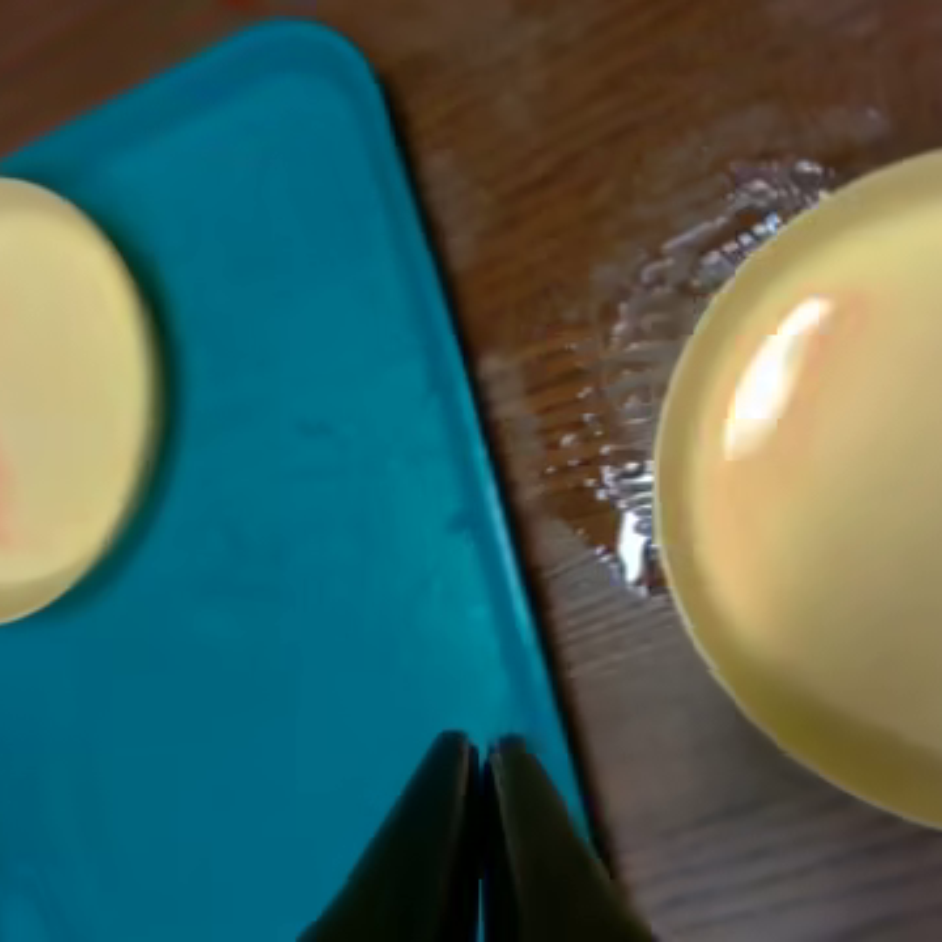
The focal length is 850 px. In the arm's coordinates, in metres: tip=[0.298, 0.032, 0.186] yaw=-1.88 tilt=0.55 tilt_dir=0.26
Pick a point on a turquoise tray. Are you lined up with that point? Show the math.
Turquoise tray: pixel (155, 744)
Spot straight below the gripper: (664, 592)
Gap right in the picture ≈ -0.199 m
Gap up in the picture ≈ -0.069 m
Picture right, in the arm's axes = (cos(yaw), sin(yaw)) = (cos(-1.88), sin(-1.88)) = (-0.304, -0.953)
Picture up, in the arm's axes = (-sin(yaw), cos(yaw)) = (0.953, -0.304)
Move = gap right × picture right + gap up × picture up = -0.199 × (-0.304, -0.953) + (-0.069) × (0.953, -0.304) = (-0.005, 0.211) m
Target = tip + move = (0.298, 0.032) + (-0.005, 0.211) = (0.293, 0.243) m
Length of the move = √((-0.005)² + 0.211²) = 0.211 m
Lined up (within 0.02 m)? 0.211 ≥ 0.02, so no
